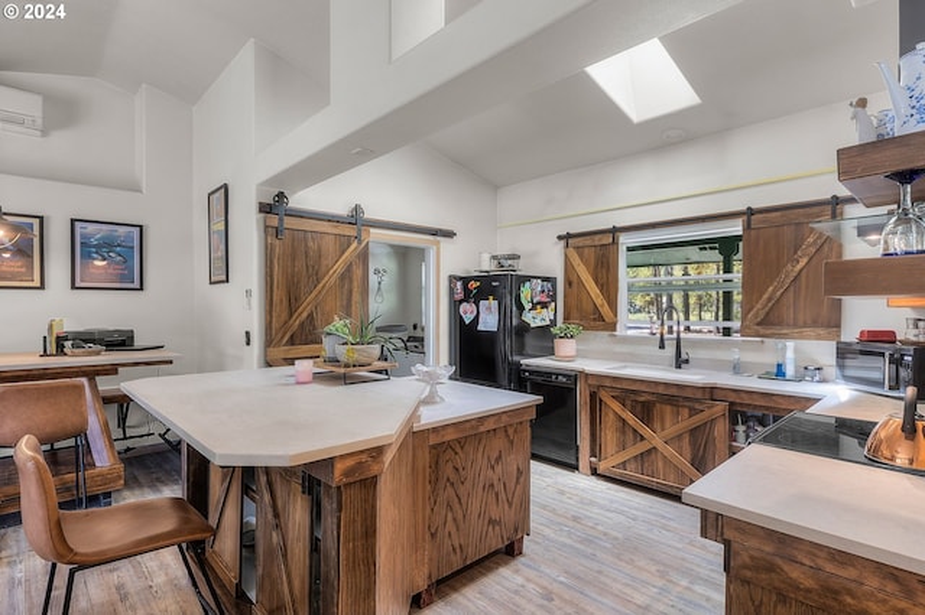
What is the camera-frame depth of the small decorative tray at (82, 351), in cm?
339.0
